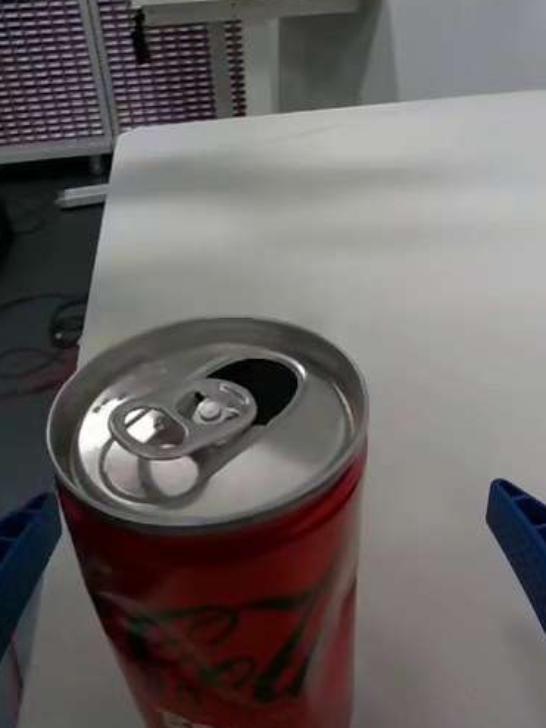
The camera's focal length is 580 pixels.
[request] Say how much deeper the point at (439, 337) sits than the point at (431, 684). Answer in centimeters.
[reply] 13.5 centimeters
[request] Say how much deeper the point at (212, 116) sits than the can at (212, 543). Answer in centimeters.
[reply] 327.9 centimeters
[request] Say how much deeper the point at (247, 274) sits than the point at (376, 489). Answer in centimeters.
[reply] 14.6 centimeters
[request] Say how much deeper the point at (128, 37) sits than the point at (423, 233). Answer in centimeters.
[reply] 263.3 centimeters
